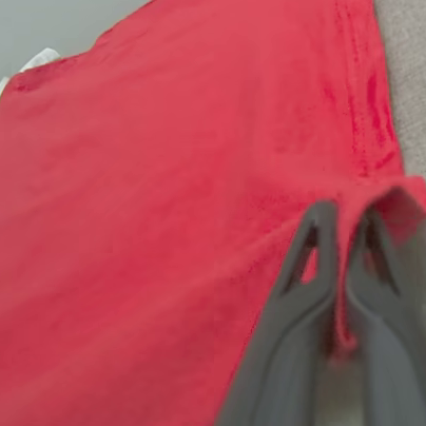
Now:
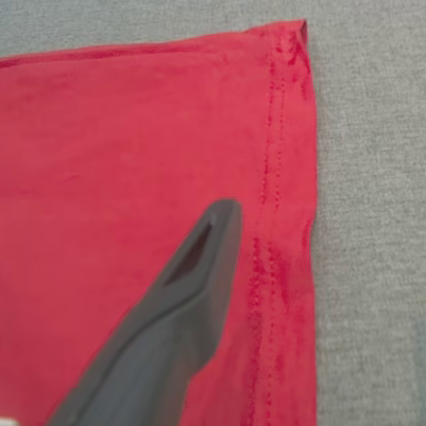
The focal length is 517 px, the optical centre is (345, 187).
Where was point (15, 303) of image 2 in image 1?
[221, 142]
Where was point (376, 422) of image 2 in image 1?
out of view
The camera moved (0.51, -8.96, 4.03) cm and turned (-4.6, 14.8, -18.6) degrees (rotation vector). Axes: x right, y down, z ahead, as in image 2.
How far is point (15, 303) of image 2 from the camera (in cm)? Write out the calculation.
In image 1: (221, 142)
Lens distortion: too large to triangulate
Depth by eye ≈ 14.4 cm
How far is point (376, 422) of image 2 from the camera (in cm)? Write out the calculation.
In image 1: out of view, so can't triangulate
Depth by eye ≈ 12.5 cm
